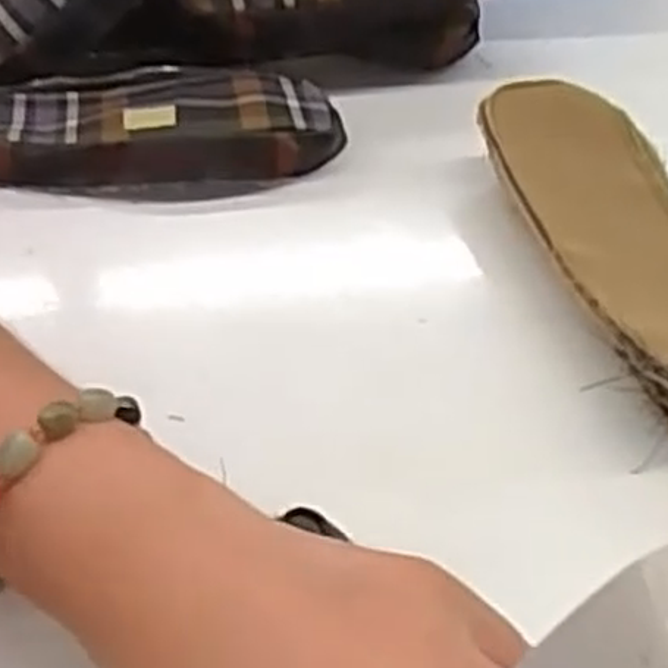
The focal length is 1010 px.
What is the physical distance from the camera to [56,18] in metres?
0.50

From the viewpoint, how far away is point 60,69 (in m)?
0.51

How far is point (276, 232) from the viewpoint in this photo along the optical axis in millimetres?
487

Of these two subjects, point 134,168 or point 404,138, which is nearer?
point 134,168

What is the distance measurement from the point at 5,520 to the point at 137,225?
0.23m

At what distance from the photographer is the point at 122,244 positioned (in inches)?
18.50

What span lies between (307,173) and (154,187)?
77 millimetres

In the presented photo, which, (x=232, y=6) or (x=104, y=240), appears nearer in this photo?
(x=104, y=240)

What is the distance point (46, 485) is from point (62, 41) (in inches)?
11.83

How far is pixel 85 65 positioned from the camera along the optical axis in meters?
0.51

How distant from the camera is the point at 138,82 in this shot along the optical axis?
512 mm

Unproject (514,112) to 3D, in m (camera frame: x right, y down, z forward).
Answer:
(0.087, -0.107, 0.494)

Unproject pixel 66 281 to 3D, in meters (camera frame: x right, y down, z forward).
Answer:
(-0.122, -0.024, 0.460)

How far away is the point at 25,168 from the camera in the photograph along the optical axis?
18.48 inches

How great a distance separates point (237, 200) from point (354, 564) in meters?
0.26

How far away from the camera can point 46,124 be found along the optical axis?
0.51 meters

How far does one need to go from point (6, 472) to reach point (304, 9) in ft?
1.09

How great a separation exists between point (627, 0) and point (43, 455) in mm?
520

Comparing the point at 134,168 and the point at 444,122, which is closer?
the point at 134,168

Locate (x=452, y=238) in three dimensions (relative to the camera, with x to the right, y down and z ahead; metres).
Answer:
(0.057, -0.046, 0.490)

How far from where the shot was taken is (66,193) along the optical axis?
472 mm
